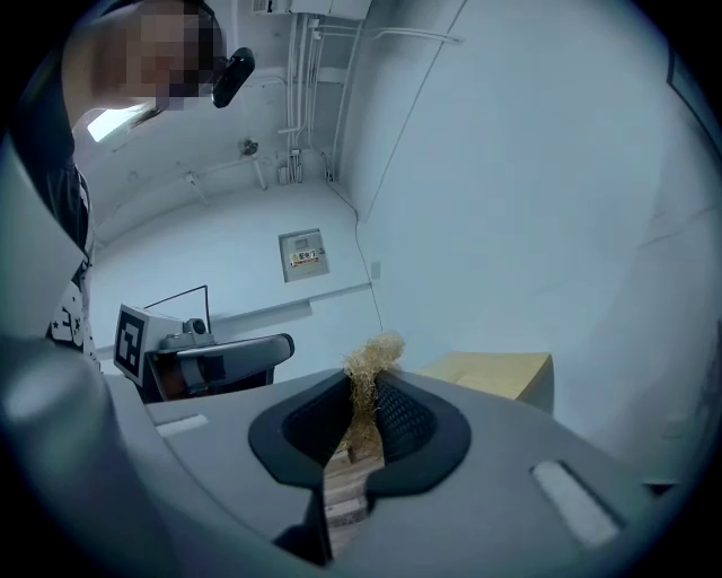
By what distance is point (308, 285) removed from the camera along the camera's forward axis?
1.579m

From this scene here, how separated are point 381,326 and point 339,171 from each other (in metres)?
1.955

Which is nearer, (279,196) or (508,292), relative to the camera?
(508,292)

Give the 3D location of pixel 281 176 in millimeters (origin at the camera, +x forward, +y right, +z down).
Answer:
(1732, -1013, -1325)

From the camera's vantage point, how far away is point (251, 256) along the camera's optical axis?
60.00 inches

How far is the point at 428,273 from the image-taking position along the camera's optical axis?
1034mm

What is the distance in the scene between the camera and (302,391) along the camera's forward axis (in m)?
0.071

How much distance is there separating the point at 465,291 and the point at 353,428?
0.875 meters

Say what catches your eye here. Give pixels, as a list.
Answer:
- scrubber (371, 359)

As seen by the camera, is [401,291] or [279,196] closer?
[401,291]

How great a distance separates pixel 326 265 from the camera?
1.699 meters

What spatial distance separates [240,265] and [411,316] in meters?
1.683

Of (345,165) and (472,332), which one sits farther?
(345,165)

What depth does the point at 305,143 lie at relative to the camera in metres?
1.470

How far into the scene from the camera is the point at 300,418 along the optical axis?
0.184 ft

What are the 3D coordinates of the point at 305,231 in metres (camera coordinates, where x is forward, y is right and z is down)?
(1.742, -0.650, -0.585)

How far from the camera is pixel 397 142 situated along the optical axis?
919 mm

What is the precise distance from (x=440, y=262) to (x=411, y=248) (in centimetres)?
27.7
